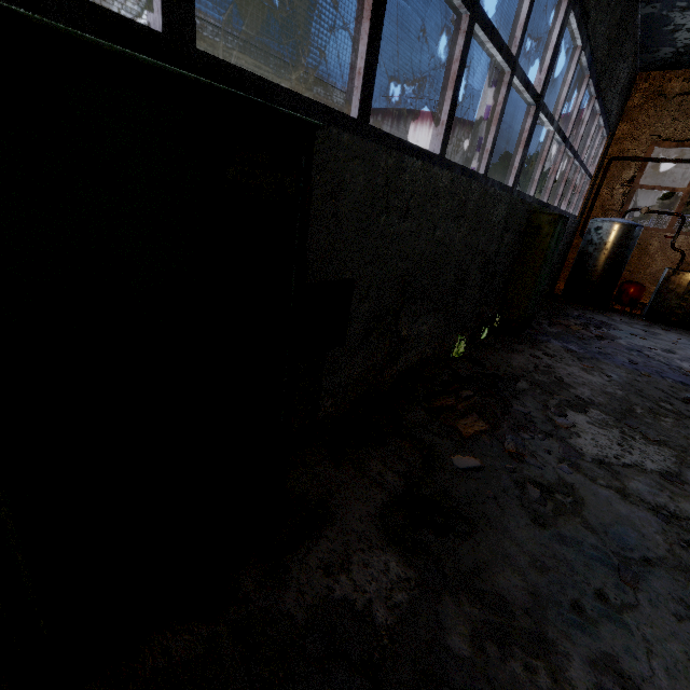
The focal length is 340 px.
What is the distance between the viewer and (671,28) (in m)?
8.14

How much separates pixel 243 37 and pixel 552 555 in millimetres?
31565

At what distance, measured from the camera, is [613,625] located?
2.17 meters

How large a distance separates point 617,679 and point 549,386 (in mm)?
3968

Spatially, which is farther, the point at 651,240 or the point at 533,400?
the point at 651,240

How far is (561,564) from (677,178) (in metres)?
109

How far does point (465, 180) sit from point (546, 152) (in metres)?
3.51

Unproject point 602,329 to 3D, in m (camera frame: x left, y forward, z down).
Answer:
(-6.71, 9.00, -0.41)

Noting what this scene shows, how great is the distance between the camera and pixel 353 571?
7.36 ft

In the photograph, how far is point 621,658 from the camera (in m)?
2.00

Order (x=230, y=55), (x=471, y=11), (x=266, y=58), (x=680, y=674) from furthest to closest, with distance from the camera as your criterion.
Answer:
(x=266, y=58) > (x=230, y=55) > (x=471, y=11) > (x=680, y=674)

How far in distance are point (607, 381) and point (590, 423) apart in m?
1.93

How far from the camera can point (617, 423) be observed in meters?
4.55

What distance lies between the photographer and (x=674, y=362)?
7.29m

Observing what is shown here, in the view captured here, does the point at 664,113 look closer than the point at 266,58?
Yes

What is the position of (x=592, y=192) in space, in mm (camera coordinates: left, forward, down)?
(-8444, 11773, -5206)

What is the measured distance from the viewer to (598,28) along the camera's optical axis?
18.9 feet

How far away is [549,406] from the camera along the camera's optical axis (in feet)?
15.4

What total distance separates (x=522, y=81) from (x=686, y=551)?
5.15 m

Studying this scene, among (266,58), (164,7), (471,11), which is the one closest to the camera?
(164,7)

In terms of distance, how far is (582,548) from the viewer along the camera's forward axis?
8.75 ft

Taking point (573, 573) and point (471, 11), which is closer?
point (573, 573)

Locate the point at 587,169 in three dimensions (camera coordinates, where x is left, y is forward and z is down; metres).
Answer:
(-6.82, 9.73, -4.94)
